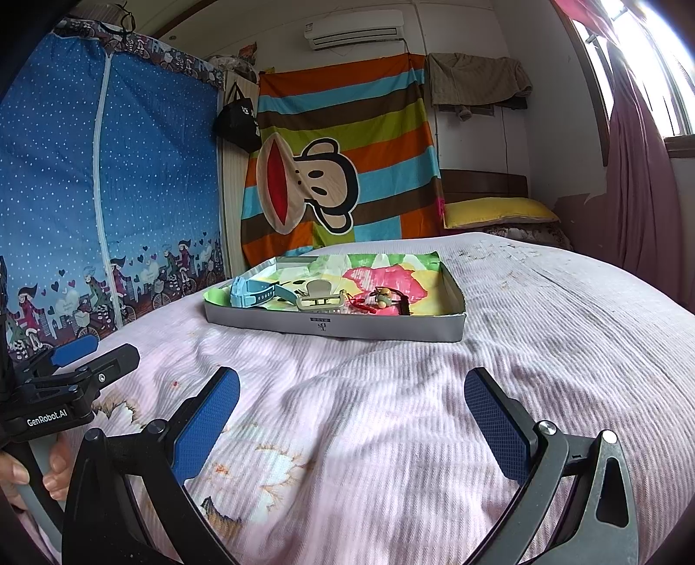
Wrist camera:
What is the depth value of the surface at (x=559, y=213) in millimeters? I'd estimate 1169 mm.
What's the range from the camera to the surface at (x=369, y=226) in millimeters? The camera is 1630 mm from the surface at (x=369, y=226).
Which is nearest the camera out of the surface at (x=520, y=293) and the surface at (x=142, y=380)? the surface at (x=142, y=380)
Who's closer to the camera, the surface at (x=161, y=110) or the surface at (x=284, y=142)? Should be the surface at (x=161, y=110).
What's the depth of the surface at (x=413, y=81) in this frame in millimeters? It's roughly 1444 mm from the lens.
